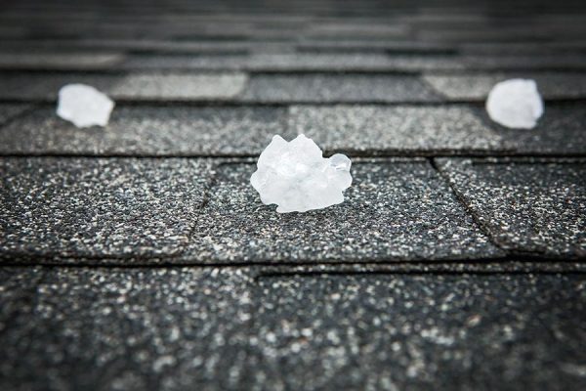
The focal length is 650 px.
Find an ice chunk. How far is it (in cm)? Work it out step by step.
Location: (300, 176)
Edges: (252, 174), (351, 182)
Span in pixels = √((351 - 252)² + (182 - 174)²) = 99 px
Physical span ≈ 5.0 cm
Distance from the camera = focal length · physical span / span in pixels = 650 · 5.0 / 99 = 32.8 cm
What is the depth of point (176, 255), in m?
0.290
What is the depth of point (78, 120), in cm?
44.4
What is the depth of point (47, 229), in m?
0.309
